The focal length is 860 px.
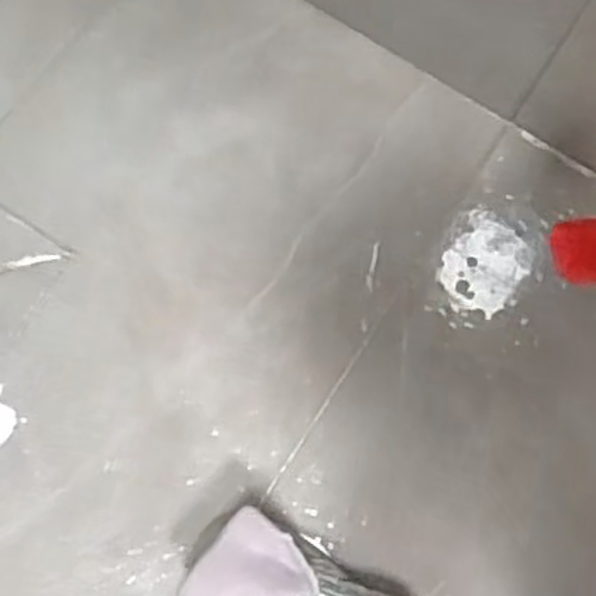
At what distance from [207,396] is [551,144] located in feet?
1.348

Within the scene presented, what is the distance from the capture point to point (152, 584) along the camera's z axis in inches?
28.50

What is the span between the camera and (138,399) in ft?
2.493

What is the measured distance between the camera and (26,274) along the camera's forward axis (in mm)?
782

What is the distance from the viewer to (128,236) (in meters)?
0.808

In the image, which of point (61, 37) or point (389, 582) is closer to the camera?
point (389, 582)

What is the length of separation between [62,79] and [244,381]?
34.6 cm

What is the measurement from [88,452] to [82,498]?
0.037m

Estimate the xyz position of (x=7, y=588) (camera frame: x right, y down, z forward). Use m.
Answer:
(-0.233, 0.232, 0.712)

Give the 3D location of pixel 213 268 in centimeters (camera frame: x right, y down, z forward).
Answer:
(-7.9, -2.8, 80.8)

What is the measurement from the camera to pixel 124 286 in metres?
0.790

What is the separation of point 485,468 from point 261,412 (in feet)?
0.663

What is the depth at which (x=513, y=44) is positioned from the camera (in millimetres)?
766

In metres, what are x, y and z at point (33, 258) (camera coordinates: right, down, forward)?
(-0.242, -0.037, 0.786)

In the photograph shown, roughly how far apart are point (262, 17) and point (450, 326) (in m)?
0.372

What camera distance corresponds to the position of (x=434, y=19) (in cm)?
80.4

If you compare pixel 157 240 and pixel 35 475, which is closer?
pixel 35 475

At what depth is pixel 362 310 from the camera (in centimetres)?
79.8

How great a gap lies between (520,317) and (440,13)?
29.4cm

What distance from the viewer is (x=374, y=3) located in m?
0.829

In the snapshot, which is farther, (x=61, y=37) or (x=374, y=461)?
(x=61, y=37)
